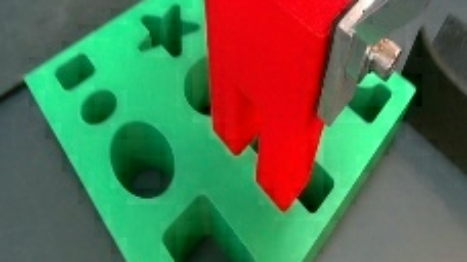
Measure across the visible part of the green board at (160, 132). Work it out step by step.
True size ~ 24.2 cm
Edge pixels: (52, 61), (322, 239)
Size in pixels = sqrt((322 - 52)**2 + (239 - 61)**2) = 323 px
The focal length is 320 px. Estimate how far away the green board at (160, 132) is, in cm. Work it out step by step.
Distance = focal length * true size / size in pixels = 320 * 24.2 / 323 = 24.0 cm
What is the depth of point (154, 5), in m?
0.313
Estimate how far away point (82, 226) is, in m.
0.251
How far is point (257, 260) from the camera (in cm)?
19.5
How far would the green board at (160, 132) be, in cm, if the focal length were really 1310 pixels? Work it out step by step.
Distance = focal length * true size / size in pixels = 1310 * 24.2 / 323 = 98.1 cm
